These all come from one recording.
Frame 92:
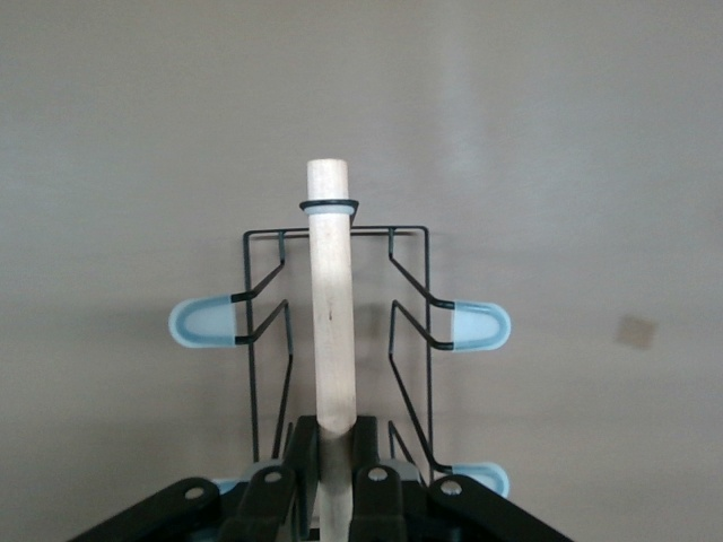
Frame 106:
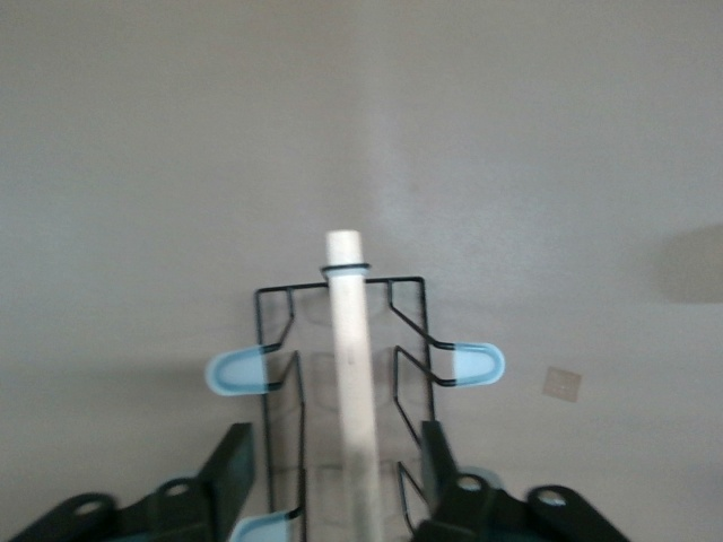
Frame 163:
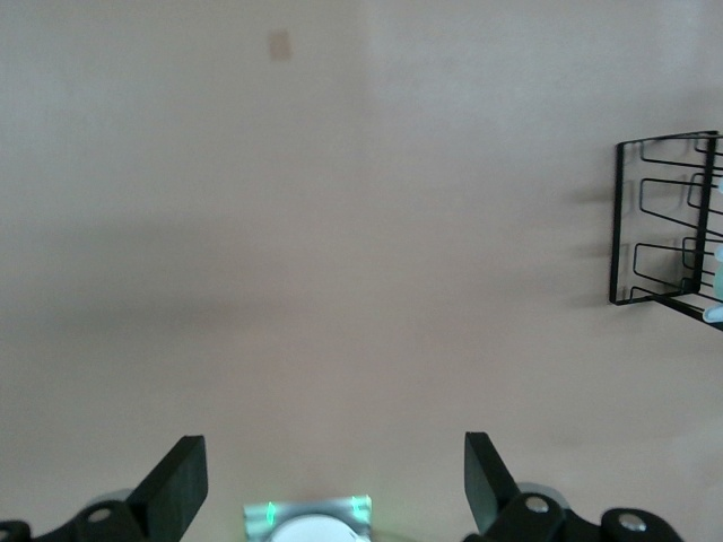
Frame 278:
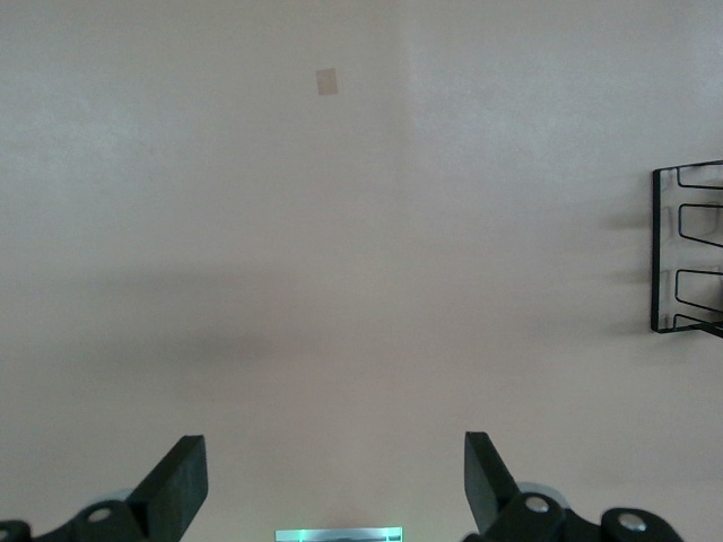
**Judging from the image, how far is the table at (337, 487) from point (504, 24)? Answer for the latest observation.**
From the table at (337, 487) to point (504, 24) it is 66 cm.

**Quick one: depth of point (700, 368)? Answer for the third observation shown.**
The camera sees point (700, 368) at a depth of 68 cm.

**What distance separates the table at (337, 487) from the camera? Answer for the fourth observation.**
From where the picture was taken, the table at (337, 487) is about 64 cm away.

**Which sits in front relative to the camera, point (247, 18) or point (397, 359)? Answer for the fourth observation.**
Of point (247, 18) and point (397, 359), the lower depth value goes to point (247, 18).

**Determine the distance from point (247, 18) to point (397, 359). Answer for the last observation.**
A string stretched from point (247, 18) to point (397, 359) would measure 47 cm.

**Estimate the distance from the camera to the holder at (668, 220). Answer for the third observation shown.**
The distance from the camera to the holder at (668, 220) is 60 cm.

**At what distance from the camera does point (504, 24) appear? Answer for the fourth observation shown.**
The z-distance from the camera to point (504, 24) is 53 cm.

